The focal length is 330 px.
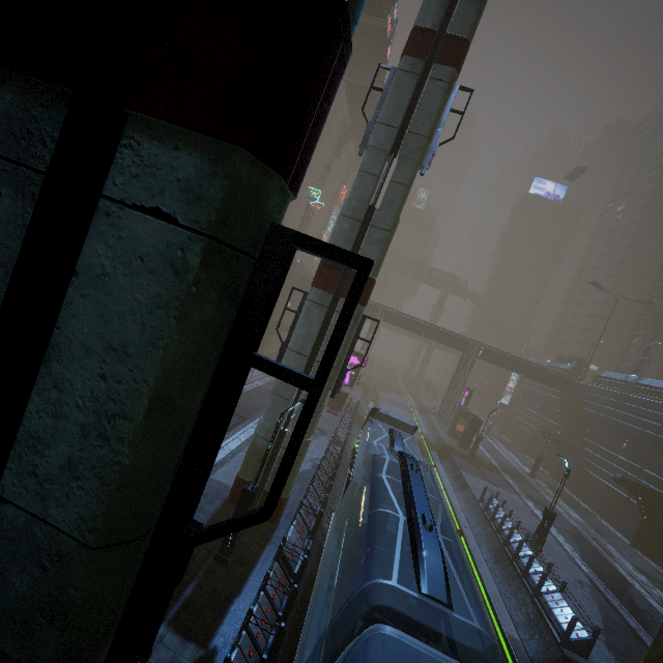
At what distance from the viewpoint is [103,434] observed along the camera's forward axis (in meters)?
2.00

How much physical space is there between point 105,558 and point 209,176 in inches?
95.5

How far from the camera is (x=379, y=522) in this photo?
852 cm

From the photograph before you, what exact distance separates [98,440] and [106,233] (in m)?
1.25

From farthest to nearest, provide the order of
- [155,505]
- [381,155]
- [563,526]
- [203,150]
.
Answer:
1. [563,526]
2. [381,155]
3. [155,505]
4. [203,150]

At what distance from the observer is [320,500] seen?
15164 millimetres

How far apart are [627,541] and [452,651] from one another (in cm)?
3256

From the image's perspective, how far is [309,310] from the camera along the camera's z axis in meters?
12.5

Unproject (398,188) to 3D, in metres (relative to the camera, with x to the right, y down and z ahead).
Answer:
(2.44, -5.24, 12.11)

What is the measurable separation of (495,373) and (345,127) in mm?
55371

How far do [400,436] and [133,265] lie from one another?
14.2 m

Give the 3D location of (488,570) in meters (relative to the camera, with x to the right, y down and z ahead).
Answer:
(7.66, 11.65, 16.17)

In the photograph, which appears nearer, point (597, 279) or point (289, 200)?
point (289, 200)

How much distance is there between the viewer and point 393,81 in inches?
481

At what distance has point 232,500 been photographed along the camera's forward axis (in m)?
12.9

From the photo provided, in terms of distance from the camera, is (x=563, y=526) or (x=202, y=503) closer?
(x=202, y=503)

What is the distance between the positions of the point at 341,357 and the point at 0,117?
35.7 ft

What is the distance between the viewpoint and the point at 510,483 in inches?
1200

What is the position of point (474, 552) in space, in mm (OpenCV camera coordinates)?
(7466, 11509, 17250)

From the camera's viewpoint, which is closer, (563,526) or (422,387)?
(563,526)

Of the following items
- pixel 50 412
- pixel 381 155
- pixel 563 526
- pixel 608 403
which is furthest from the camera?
pixel 608 403

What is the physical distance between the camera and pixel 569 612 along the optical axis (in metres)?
13.6

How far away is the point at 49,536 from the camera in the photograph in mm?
2051
